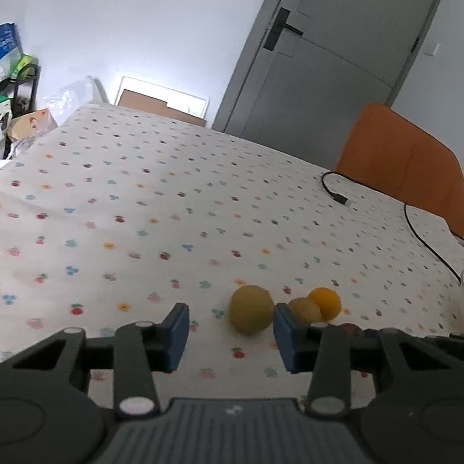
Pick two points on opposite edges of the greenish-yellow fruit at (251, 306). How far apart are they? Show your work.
Physical span ≈ 2.8 cm
Opposite edges: (248, 334), (254, 285)
Span in the image = √((254 − 248)² + (334 − 285)²) = 49 px
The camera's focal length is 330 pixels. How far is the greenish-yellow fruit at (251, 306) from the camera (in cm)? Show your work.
Distance = focal length × physical span ÷ span in the image = 330 × 2.8 ÷ 49 = 18.9 cm
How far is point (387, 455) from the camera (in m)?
0.042
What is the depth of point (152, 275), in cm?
19.2
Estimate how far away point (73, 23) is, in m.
1.216
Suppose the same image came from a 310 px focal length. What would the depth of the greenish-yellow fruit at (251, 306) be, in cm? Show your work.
Distance = focal length × physical span ÷ span in the image = 310 × 2.8 ÷ 49 = 17.7 cm
